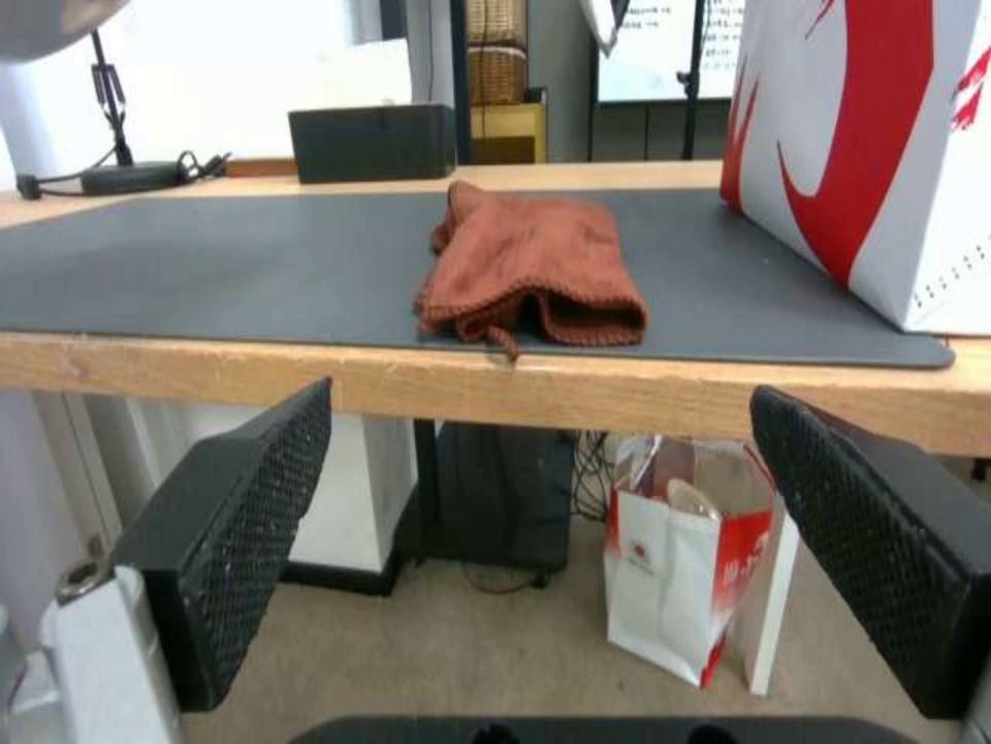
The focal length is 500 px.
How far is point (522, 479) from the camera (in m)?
1.371
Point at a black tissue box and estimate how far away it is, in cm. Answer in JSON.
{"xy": [372, 144], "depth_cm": 71.9}
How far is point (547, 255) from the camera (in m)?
0.248
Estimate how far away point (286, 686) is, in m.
1.011
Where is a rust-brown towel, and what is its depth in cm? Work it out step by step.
Location: (533, 258)
Edge pixels: (433, 261), (638, 290)
Size in the image = sqrt((638 - 433)**2 + (290 - 261)**2) = 207 px
Real size ~ 10.7 cm
Distance from the camera = focal length * real size / size in the image = 500 * 10.7 / 207 = 25.8 cm
